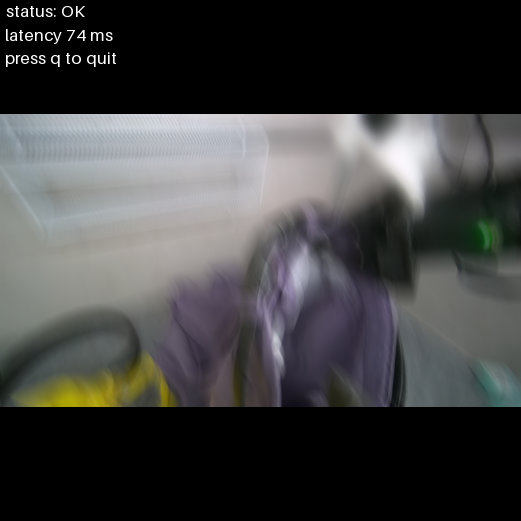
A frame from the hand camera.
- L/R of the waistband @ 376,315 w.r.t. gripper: right
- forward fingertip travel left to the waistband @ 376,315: 10.9 cm
